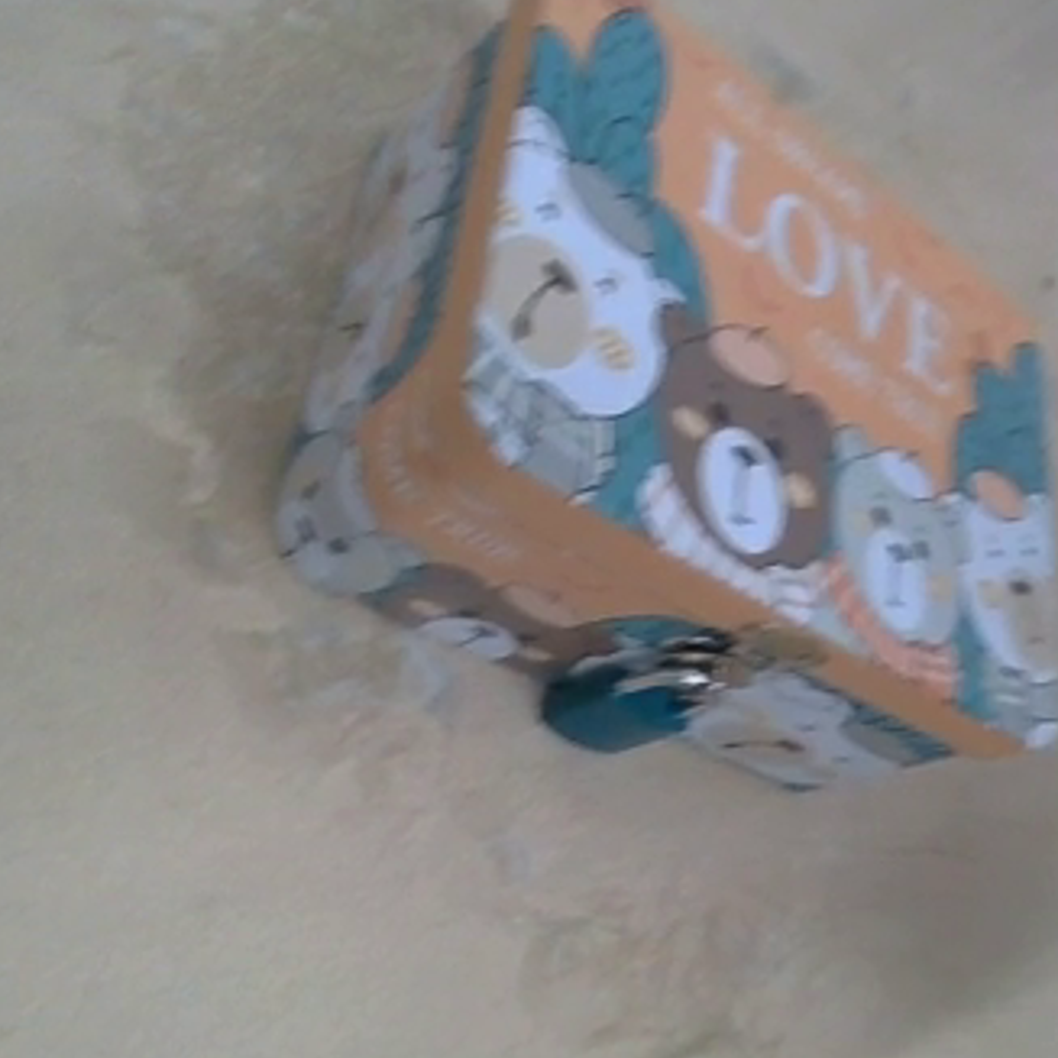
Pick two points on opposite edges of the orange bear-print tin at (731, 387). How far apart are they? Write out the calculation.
True size ≈ 18.5 cm
Edge pixels: (352, 229), (1054, 523)
Size in pixels = √((1054 − 352)² + (523 − 229)²) = 761 px
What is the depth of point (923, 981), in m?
0.355
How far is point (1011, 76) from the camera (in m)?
0.573
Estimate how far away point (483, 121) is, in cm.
24.6
